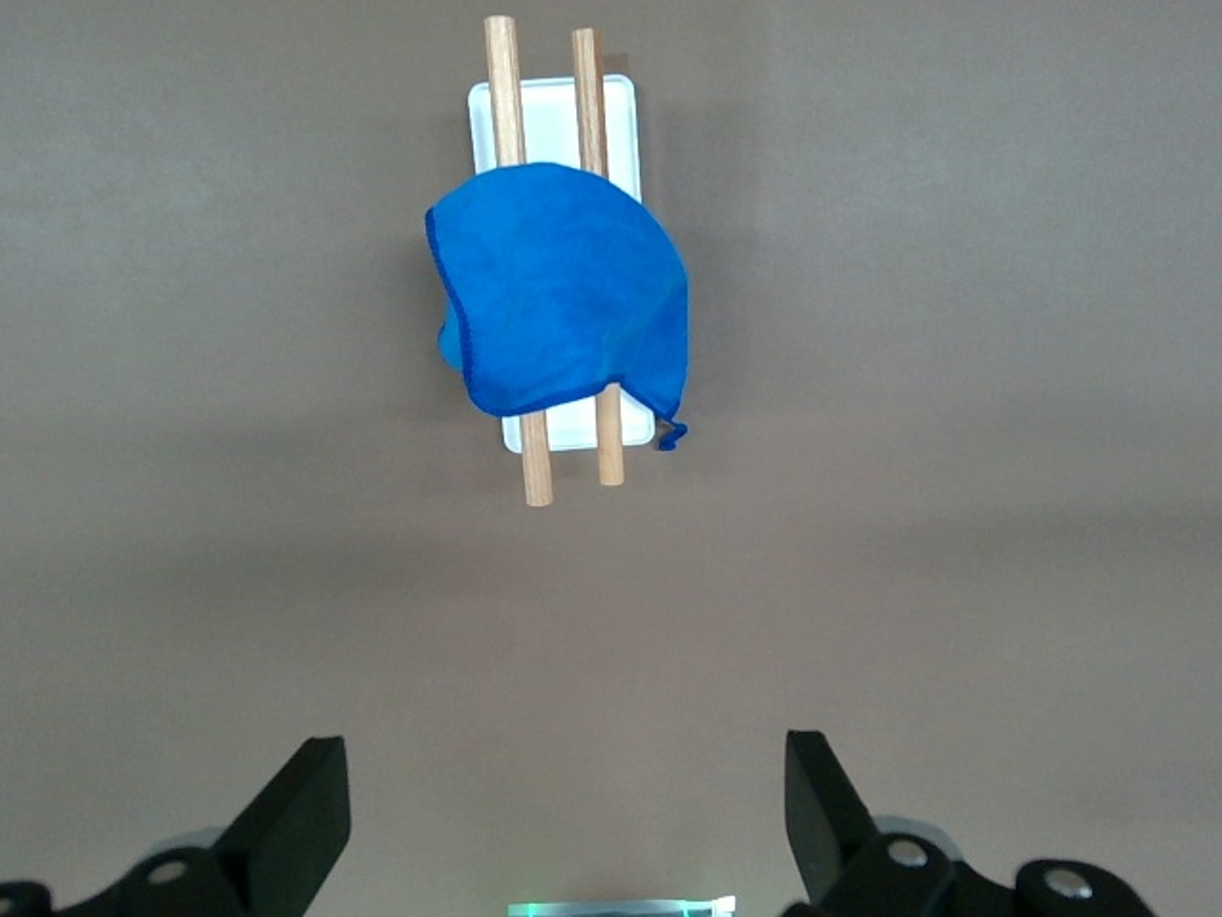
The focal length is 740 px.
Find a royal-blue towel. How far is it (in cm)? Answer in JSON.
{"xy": [562, 276], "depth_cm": 34.6}
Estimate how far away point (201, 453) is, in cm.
51.9
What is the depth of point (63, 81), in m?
0.459
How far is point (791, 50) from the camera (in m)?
0.470
